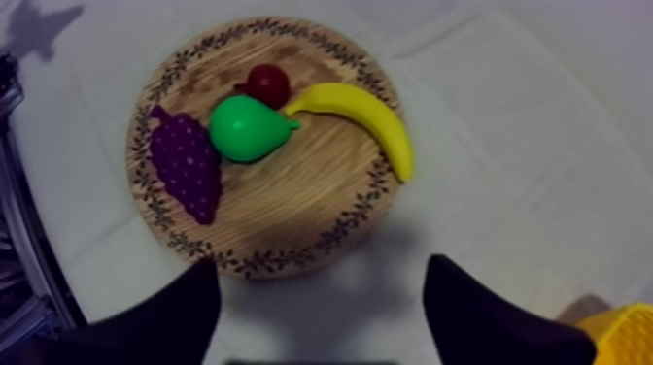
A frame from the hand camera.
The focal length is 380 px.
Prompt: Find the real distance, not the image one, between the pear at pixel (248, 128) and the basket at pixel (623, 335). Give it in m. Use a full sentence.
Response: Taking depth into account, the pear at pixel (248, 128) and the basket at pixel (623, 335) are 0.475 m apart.

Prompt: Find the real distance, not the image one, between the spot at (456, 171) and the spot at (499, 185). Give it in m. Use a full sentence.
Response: Taking depth into account, the spot at (456, 171) and the spot at (499, 185) are 0.056 m apart.

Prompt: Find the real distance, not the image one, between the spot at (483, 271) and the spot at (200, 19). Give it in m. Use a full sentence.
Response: Taking depth into account, the spot at (483, 271) and the spot at (200, 19) are 0.464 m apart.

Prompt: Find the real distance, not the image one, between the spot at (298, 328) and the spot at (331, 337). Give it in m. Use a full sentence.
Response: Taking depth into account, the spot at (298, 328) and the spot at (331, 337) are 0.033 m apart.

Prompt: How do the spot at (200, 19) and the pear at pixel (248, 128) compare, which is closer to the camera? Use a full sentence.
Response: Comparing how far the spot at (200, 19) and the pear at pixel (248, 128) are from the camera, the nearer is the pear at pixel (248, 128).

